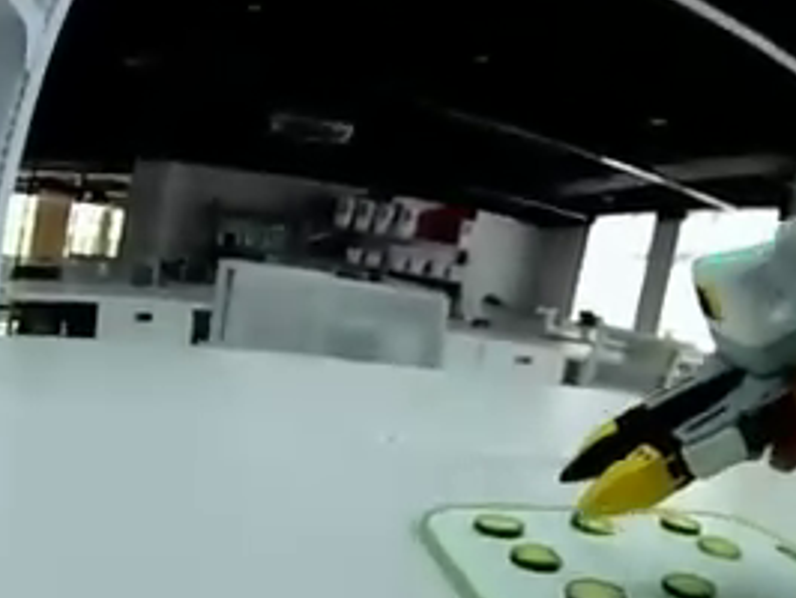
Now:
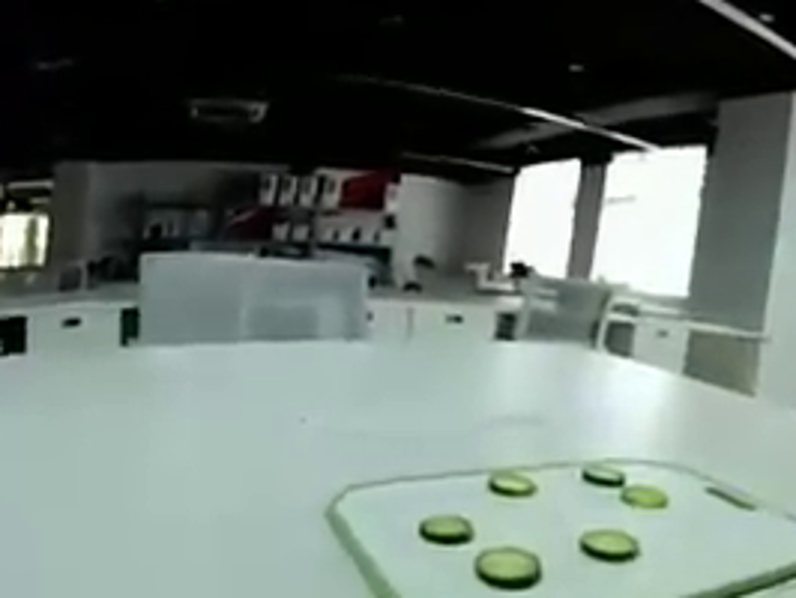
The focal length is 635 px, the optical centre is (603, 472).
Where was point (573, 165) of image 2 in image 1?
[647, 219]
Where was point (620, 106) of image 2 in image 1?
[699, 163]
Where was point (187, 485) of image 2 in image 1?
[275, 485]
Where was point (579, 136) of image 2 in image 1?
[655, 189]
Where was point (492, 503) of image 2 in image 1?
[577, 538]
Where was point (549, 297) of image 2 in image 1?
[616, 348]
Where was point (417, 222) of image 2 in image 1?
[489, 261]
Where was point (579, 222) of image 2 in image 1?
[649, 276]
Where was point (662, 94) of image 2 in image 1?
[741, 154]
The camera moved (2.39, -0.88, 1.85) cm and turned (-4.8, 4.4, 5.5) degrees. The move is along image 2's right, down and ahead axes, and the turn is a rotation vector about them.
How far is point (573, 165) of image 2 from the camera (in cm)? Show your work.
Match in image 1: (647, 219)
Lens distortion: too large to triangulate
Depth ≈ 590.2 cm
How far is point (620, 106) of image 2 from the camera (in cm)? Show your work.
Match in image 1: (699, 163)
Lens distortion: too large to triangulate
Depth ≈ 496.9 cm
